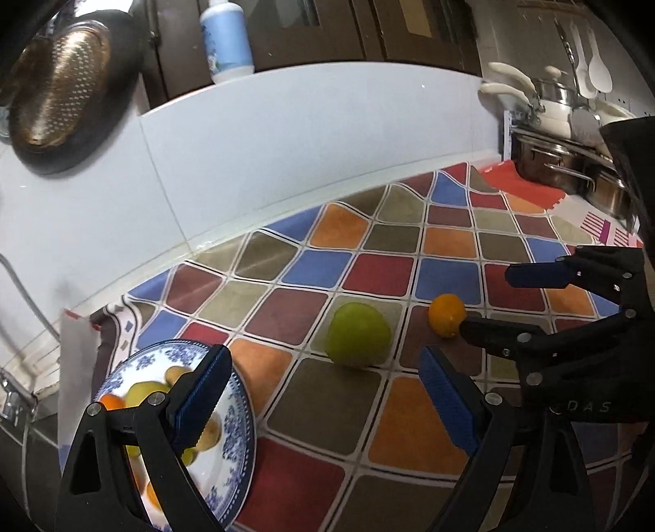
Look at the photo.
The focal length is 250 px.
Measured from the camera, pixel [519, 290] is 20.6 cm away.
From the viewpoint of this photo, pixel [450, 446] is 12.1 cm away.
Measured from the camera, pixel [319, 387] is 18.0 cm away.
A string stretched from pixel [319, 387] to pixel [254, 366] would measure 6.3 cm.
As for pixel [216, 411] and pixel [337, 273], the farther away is pixel [337, 273].
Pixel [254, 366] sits 20.5 cm from the camera.
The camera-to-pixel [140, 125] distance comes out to 20.0 cm.
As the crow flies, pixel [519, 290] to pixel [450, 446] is 17.8 cm.
